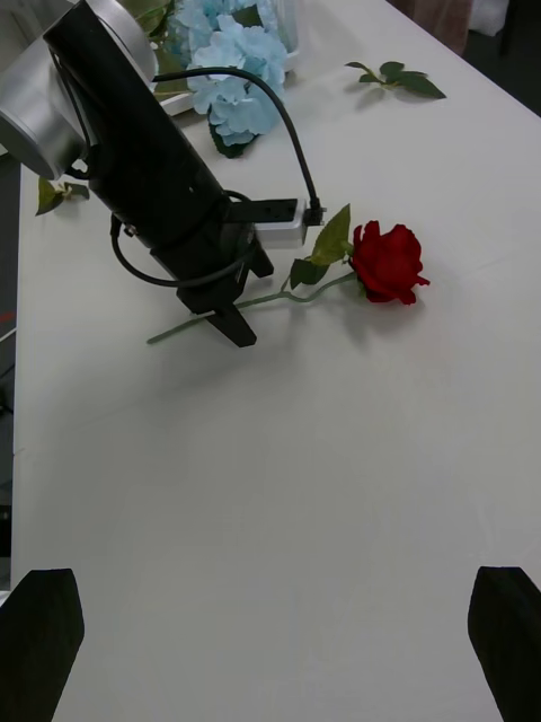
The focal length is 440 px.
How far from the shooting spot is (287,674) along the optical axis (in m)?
0.321

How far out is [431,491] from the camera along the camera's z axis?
362 millimetres

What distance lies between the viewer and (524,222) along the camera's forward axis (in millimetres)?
478

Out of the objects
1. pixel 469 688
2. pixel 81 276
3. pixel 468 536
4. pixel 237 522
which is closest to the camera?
pixel 469 688

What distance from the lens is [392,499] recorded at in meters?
0.365

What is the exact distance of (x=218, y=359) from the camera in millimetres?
477

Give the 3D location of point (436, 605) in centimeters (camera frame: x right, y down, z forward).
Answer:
(12.6, 17.8, 32.1)

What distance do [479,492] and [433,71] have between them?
62.7 centimetres

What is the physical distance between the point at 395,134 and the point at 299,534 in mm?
533

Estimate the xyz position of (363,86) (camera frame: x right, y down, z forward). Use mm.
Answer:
(152, -427, 679)

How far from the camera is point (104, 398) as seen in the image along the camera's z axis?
485 millimetres

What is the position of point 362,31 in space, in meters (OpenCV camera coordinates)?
(0.170, -0.579, 0.765)

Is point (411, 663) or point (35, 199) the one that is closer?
point (411, 663)

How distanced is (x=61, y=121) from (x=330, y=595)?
39.4 cm

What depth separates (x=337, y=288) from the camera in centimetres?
48.9

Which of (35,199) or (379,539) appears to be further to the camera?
(35,199)

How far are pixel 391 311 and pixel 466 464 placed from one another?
169 millimetres

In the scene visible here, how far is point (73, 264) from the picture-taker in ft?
2.022

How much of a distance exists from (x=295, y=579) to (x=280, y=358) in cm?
20.8

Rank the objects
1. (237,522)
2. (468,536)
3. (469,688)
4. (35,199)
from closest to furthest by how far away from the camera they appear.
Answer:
(469,688) → (468,536) → (237,522) → (35,199)

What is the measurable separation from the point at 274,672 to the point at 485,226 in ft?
1.567

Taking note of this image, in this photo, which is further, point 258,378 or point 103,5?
point 258,378

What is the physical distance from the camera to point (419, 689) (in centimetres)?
29.9
